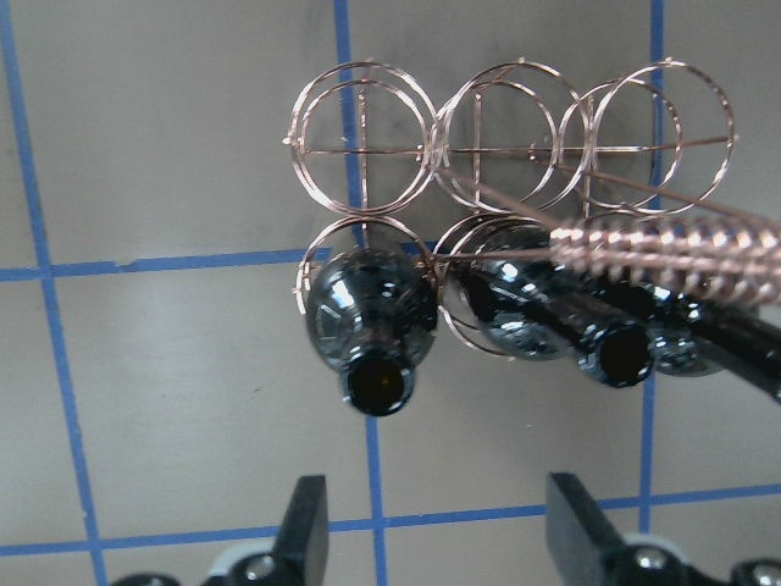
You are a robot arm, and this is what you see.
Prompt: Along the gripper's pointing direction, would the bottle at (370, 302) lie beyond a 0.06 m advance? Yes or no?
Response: yes

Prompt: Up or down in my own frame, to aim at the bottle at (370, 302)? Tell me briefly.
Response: Nudge it up.

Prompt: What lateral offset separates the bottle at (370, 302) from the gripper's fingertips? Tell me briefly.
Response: 0.024 m to the left, roughly.

